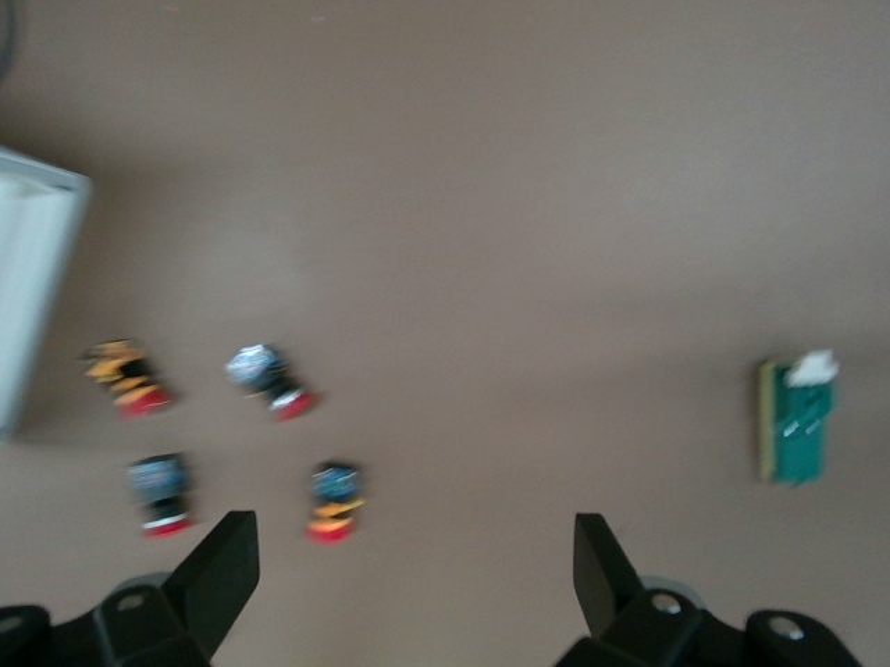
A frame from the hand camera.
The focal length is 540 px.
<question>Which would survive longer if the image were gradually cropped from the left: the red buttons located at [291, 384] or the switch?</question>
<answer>the switch</answer>
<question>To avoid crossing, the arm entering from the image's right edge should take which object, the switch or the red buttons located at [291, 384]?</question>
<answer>the switch</answer>
